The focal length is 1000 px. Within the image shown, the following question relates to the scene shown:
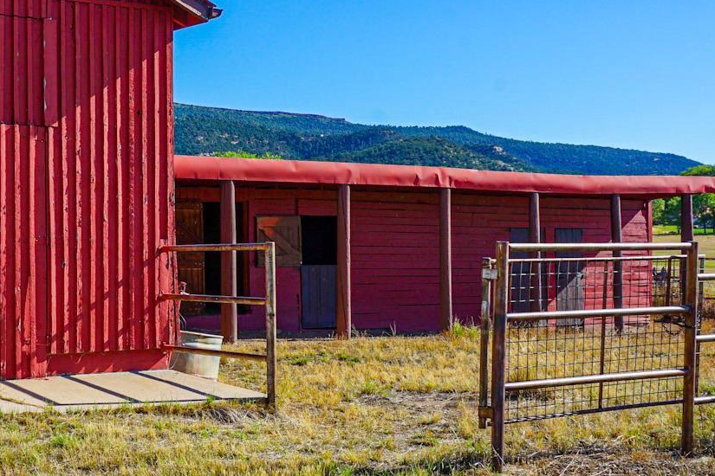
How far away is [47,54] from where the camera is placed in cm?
1009

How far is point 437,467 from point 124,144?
531 cm

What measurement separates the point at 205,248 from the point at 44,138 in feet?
6.78

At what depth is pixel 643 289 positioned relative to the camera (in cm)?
2261

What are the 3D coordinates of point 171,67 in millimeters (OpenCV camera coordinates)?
(-2126, -1959, 11190)

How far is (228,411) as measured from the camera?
9150 millimetres

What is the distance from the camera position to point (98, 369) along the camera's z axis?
10582 mm

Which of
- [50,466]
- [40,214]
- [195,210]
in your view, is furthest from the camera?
[195,210]

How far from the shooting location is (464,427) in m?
8.54

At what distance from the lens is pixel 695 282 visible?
7859mm

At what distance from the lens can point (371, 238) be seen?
1922 centimetres

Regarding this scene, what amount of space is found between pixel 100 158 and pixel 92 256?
3.49ft

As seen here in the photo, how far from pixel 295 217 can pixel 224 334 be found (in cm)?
660

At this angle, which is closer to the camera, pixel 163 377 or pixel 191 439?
pixel 191 439

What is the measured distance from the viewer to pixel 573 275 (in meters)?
19.8

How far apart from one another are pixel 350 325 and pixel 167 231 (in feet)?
22.7

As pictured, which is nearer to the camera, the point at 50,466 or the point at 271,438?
the point at 50,466

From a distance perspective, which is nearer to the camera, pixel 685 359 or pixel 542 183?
pixel 685 359

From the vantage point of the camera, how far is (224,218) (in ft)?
50.1

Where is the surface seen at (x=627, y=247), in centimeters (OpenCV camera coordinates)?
(200, 6, 813)

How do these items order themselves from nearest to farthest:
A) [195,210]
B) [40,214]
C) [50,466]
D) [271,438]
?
[50,466] < [271,438] < [40,214] < [195,210]

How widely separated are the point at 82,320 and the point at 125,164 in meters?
1.78

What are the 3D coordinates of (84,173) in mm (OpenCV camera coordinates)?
(-2910, -686, 10361)
